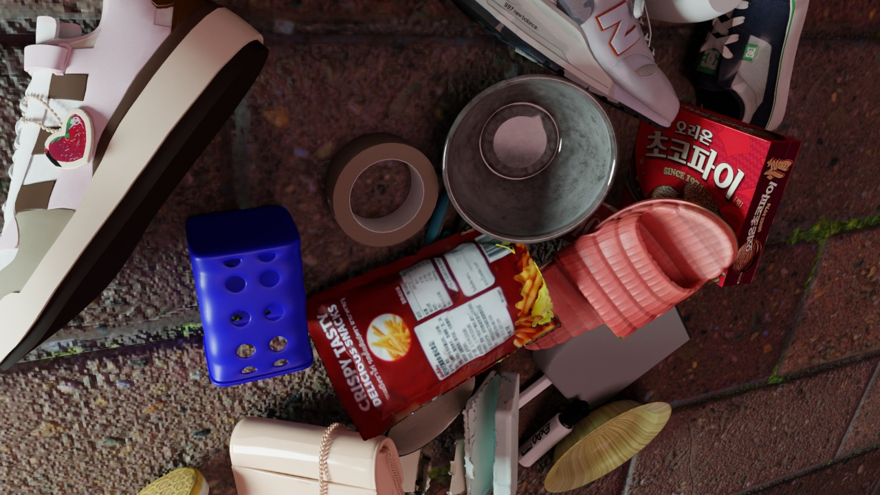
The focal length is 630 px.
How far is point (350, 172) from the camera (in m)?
0.527
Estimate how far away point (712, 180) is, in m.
0.584
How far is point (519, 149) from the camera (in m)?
0.512
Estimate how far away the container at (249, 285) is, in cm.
50.6
